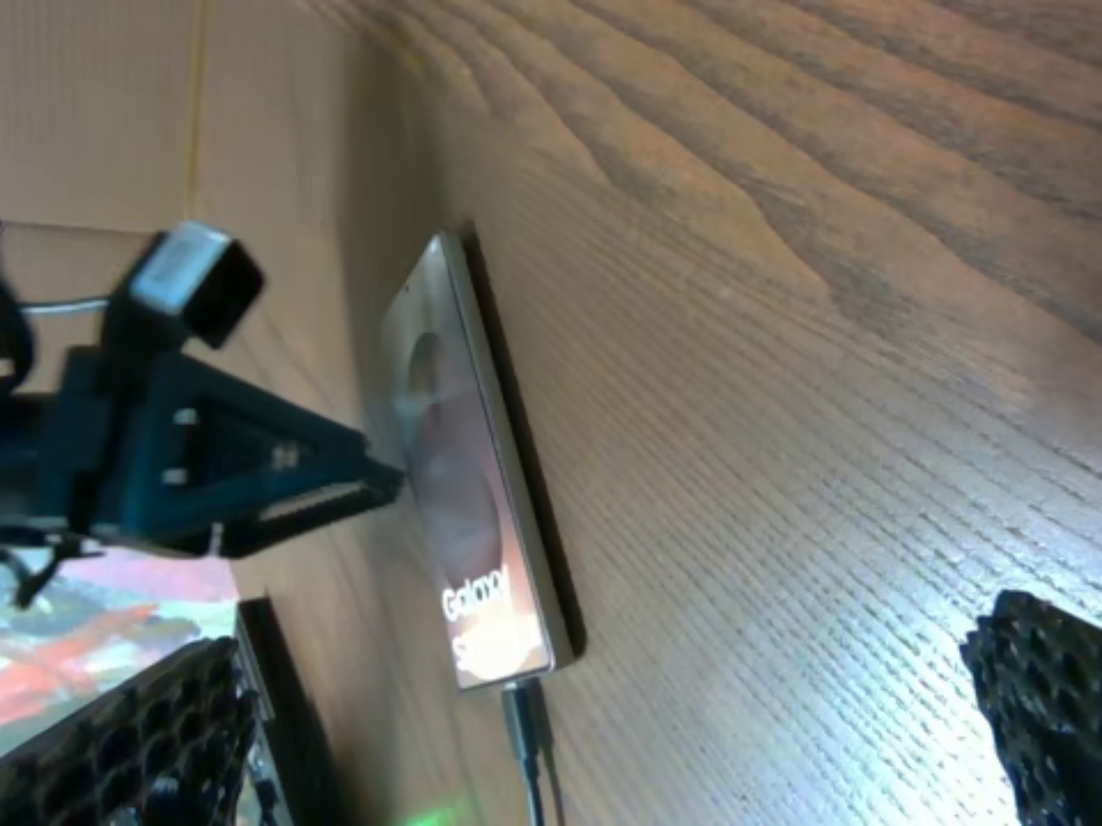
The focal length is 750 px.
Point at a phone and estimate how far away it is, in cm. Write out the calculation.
Position in the image: (467, 482)
Endpoints: (410, 275), (517, 679)
Size in pixels = sqrt((517 - 410)^2 + (679 - 275)^2) = 418 px
Real size ≈ 15.7 cm
Distance from the camera = focal length * real size / size in pixels = 750 * 15.7 / 418 = 28.2 cm
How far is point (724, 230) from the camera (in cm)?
18.0
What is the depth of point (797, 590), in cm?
16.7
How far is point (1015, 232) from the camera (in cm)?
12.7
